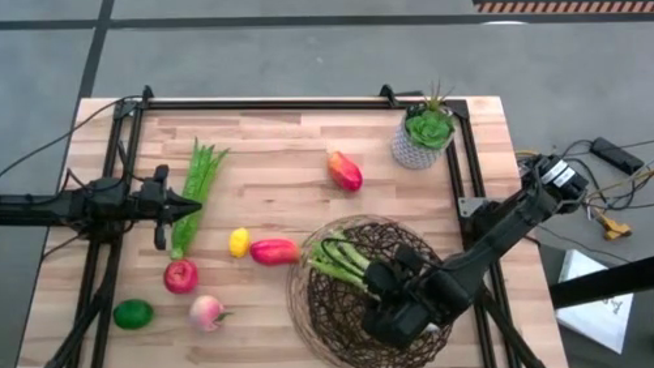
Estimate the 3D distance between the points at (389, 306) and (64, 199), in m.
0.68
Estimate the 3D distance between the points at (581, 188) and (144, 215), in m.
0.81
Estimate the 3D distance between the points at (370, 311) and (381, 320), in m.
0.03
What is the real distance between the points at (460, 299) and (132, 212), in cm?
64.1
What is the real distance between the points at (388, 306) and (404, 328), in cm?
12.6
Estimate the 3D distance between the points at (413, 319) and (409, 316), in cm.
0.9
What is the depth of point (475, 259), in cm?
63.2
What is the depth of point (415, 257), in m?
0.82
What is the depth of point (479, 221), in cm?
89.6
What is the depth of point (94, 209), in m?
0.84
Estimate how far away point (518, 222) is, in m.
0.63
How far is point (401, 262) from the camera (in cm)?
80.6
